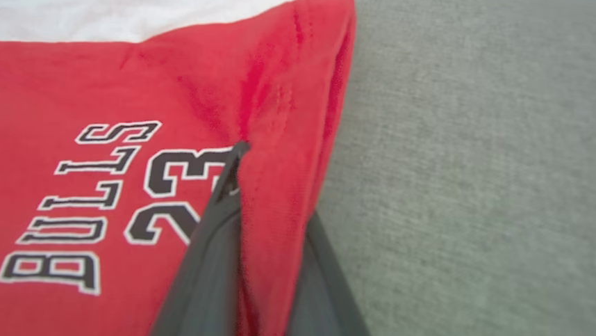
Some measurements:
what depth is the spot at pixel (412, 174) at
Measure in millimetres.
121 mm
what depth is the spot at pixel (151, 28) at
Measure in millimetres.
159 mm
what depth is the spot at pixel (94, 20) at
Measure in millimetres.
164 mm
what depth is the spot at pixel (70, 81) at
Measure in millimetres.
144 mm
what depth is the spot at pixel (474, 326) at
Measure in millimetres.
100 mm
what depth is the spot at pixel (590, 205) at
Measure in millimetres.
120 mm
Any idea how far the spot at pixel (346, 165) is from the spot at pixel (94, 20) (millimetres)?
153 mm
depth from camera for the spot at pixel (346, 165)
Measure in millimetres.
122 mm
